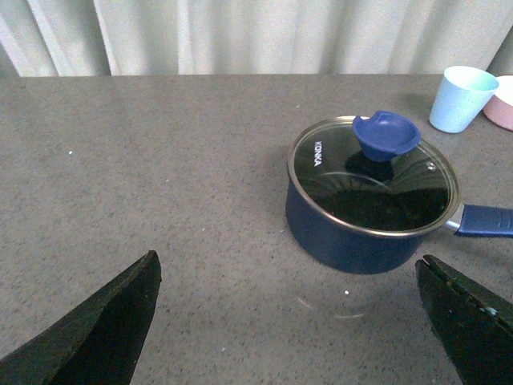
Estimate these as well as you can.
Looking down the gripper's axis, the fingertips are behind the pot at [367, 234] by 13.8 cm.
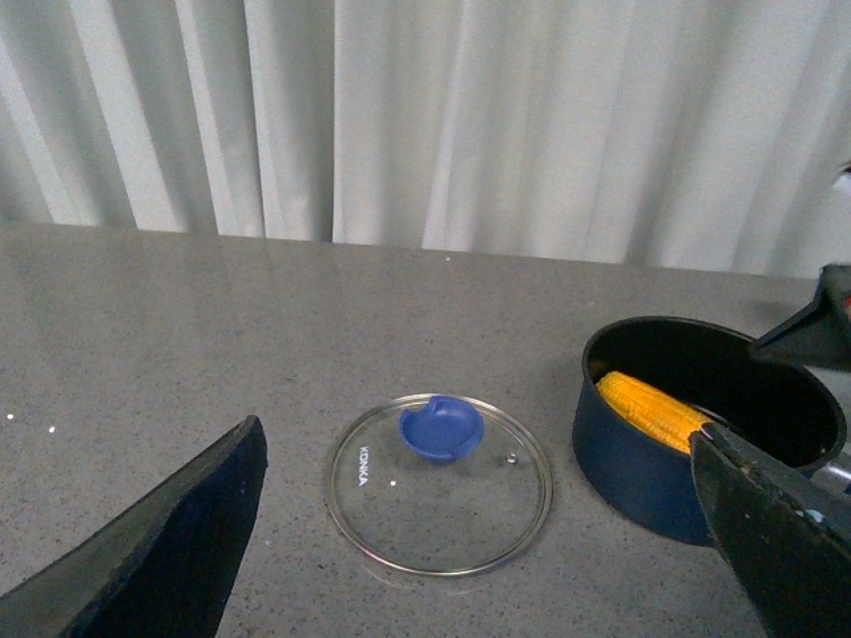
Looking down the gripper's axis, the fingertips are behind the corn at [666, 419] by 21.6 cm.
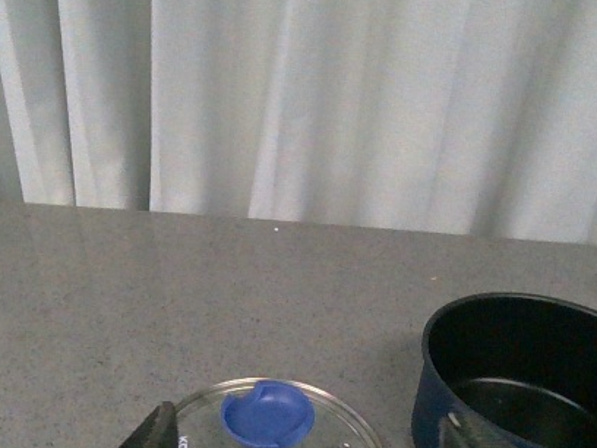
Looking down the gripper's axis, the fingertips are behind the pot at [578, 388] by 27.7 cm.
